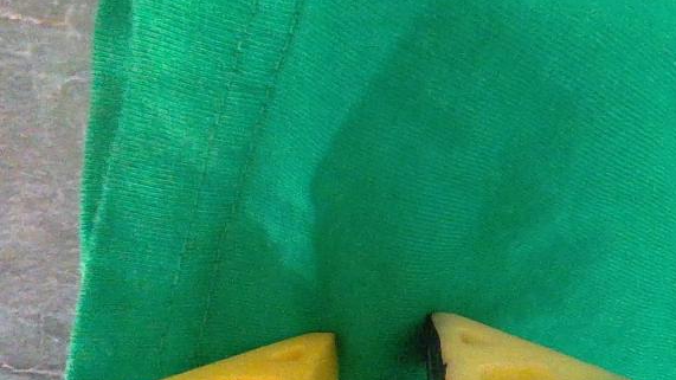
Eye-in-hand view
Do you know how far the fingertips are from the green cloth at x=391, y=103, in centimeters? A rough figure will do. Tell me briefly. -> The green cloth at x=391, y=103 lies roughly 5cm from the fingertips.
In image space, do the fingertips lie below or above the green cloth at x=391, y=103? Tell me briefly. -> The fingertips appear below the green cloth at x=391, y=103 in the image.
